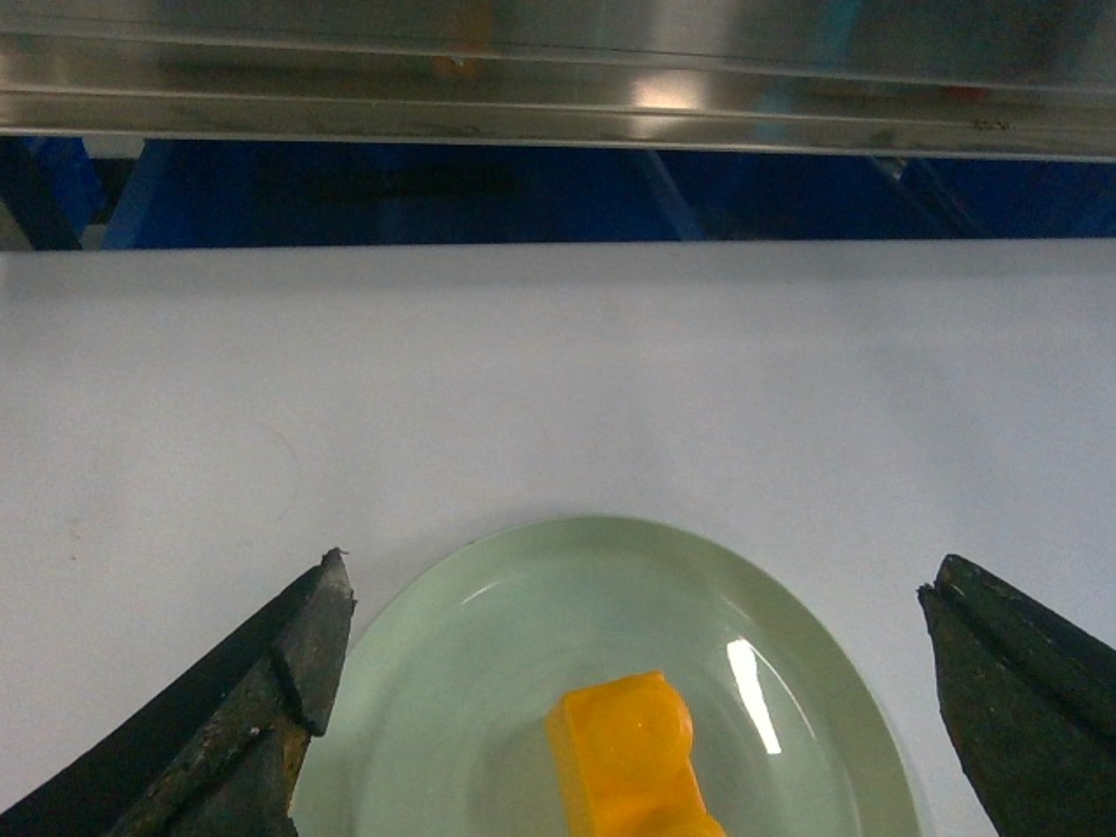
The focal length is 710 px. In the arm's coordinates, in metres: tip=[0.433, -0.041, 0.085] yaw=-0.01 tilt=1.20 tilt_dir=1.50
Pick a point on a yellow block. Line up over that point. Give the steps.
Yellow block: pixel (637, 759)
Spot straight below the gripper: (541, 792)
Error right in the image ≈ 0.019 m
Error up in the image ≈ -0.002 m
Image right, in the arm's axes = (cos(yaw), sin(yaw)) = (cos(-0.01), sin(-0.01)) = (1.000, -0.010)
Image up, in the arm's axes = (-sin(yaw), cos(yaw)) = (0.010, 1.000)
Move = error right × image right + error up × image up = 0.019 × (1.000, -0.010) + (-0.002) × (0.010, 1.000) = (0.019, -0.002) m
Target = tip + move = (0.433, -0.041) + (0.019, -0.002) = (0.452, -0.043) m
Distance to move = √(0.019² + (-0.002)²) = 0.019 m
Lined up before the move (within 0.02 m)? 0.019 < 0.02, so yes
